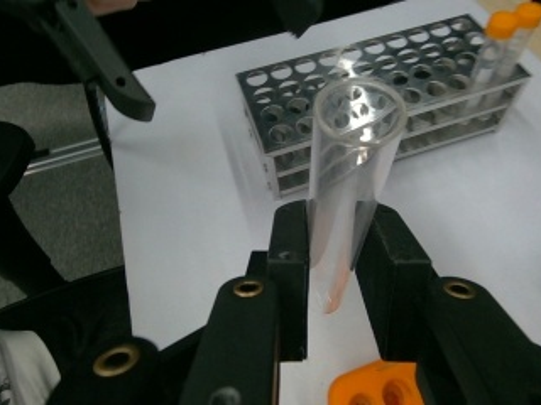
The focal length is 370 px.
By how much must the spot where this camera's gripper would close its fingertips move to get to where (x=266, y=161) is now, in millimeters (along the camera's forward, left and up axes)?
(193, 20, 43)

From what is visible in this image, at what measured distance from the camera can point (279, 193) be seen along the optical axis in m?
0.344

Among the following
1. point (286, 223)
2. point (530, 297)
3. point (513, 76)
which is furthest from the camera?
point (513, 76)

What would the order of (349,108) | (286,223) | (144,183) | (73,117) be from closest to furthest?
(349,108) < (286,223) < (144,183) < (73,117)

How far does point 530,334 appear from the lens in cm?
26.4

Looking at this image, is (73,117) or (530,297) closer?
(530,297)

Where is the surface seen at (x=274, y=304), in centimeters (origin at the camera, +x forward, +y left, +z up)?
(6.6, -0.1, -1.8)

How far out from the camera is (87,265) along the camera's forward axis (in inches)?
43.87

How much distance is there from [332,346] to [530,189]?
0.236 meters

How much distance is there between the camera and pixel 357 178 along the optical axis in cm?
6.5

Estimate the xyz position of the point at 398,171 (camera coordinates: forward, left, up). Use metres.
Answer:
(0.354, -0.126, 0.031)

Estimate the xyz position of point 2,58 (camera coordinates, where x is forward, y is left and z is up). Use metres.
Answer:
(1.243, 0.865, 0.469)

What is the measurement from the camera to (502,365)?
4.9cm

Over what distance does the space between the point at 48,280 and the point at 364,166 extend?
0.623 metres

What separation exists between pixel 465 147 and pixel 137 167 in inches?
13.32

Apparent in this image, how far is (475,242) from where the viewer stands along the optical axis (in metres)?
0.307

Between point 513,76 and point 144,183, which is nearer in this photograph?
point 513,76

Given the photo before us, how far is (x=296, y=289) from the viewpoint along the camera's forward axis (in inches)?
2.98

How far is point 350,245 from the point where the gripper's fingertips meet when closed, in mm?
25

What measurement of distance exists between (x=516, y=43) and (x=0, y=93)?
6.148ft

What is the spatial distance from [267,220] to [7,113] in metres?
1.600

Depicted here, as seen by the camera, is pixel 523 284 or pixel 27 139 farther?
pixel 27 139

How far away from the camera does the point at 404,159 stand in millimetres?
361

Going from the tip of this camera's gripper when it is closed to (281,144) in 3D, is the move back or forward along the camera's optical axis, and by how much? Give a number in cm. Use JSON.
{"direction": "forward", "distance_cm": 18.4}

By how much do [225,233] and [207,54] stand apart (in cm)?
26.1

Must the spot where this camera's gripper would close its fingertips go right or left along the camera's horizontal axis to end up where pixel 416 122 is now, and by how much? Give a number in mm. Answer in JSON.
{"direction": "right", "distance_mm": 118}

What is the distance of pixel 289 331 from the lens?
7.9cm
